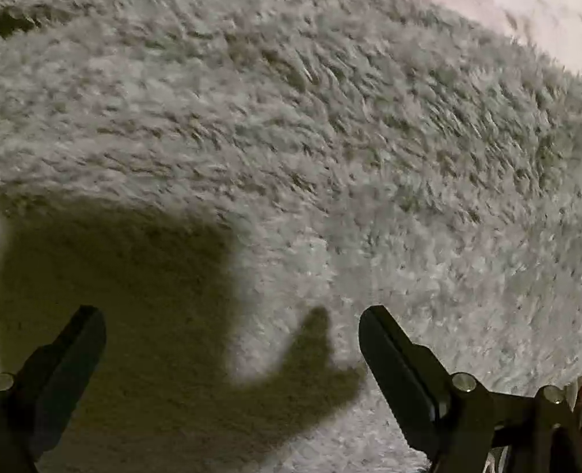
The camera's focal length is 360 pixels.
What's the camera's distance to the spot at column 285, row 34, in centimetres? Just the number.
13.7
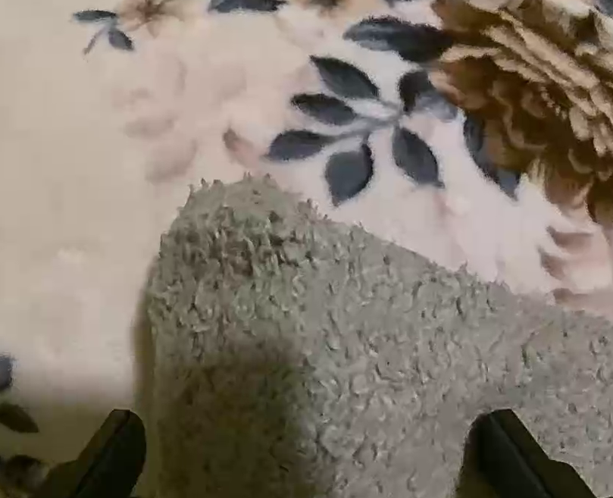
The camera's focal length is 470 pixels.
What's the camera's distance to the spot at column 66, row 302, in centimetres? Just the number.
15.3
